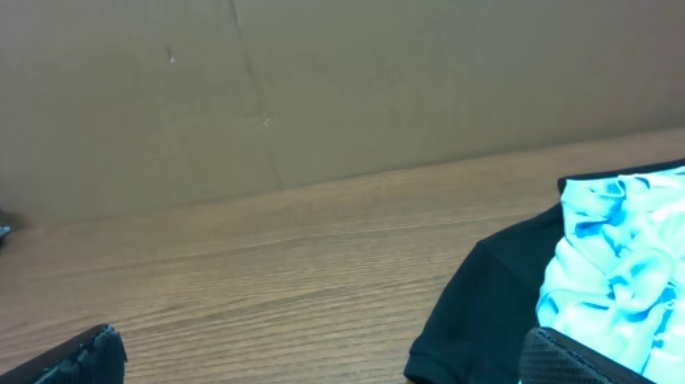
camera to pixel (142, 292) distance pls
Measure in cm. about 46.1 cm
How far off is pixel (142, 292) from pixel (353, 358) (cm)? about 26.7 cm
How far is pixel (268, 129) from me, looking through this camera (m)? about 0.603 m
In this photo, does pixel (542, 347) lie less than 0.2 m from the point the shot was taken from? yes
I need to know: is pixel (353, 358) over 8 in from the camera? yes
